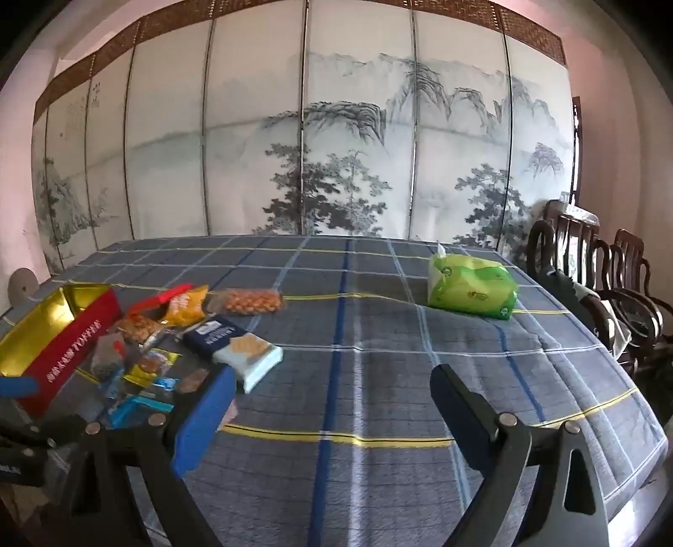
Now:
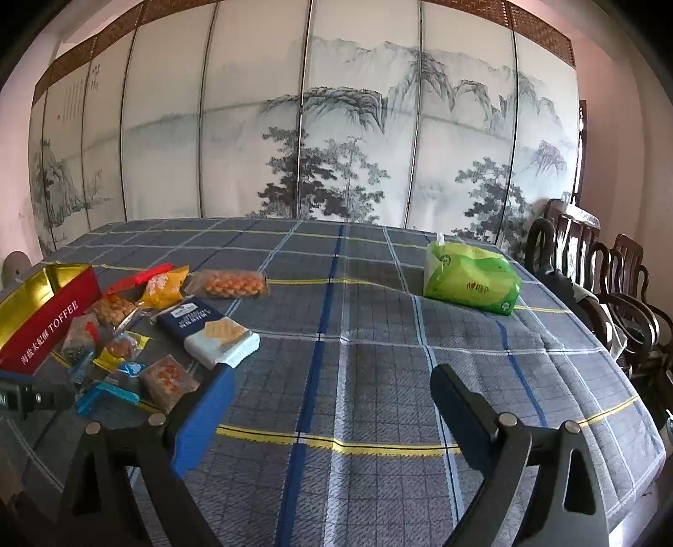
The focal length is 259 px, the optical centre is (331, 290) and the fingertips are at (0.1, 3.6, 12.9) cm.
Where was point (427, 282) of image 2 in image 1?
[431, 292]
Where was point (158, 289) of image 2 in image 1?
[181, 308]
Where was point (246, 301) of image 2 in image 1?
[265, 317]
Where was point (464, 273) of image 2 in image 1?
[465, 283]
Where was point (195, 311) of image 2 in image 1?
[219, 328]
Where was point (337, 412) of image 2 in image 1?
[355, 413]
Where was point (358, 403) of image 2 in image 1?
[373, 404]
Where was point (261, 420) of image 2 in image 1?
[289, 423]
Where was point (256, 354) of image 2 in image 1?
[280, 365]
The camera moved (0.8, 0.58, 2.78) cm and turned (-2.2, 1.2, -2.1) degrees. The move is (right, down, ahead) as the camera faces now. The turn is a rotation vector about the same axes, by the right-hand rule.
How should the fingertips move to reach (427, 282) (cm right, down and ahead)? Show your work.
Same point in image 1: (431, 292)
Lens distortion: small
Without the rotation = (431, 292) rotated by (2.2, -1.2, 2.1) degrees = (425, 286)
Shift in y = 286 - 282 = 4 px, too small to triangulate
Depth ≈ 31.9 cm
Right of the camera ≈ 12.5 cm
Down from the camera ≈ -1.1 cm
From the fingertips = (right, down, depth) - fingertips = (12.5, -1.1, 31.9) - (0.1, 3.6, 12.9) = (12.4, -4.7, 19.0) cm
Between the fingers? no
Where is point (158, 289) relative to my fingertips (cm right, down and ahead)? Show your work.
Same point in image 1: (181, 308)
Lens distortion: too large to triangulate
Depth ≈ 25.7 cm
Right of the camera ≈ -20.6 cm
Down from the camera ≈ -0.2 cm
From the fingertips = (right, down, depth) - fingertips = (-20.6, -0.2, 25.7) - (0.1, 3.6, 12.9) = (-20.7, -3.8, 12.8) cm
Between the fingers? no
